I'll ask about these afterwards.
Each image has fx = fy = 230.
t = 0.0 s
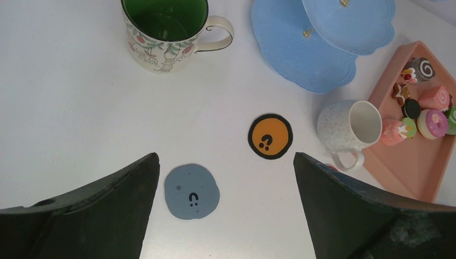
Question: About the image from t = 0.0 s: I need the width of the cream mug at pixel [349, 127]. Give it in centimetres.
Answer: Around 10.7 centimetres

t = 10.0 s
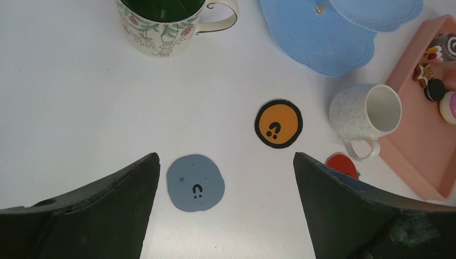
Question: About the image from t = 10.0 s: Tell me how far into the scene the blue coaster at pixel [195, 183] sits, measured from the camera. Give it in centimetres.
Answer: Around 34.8 centimetres

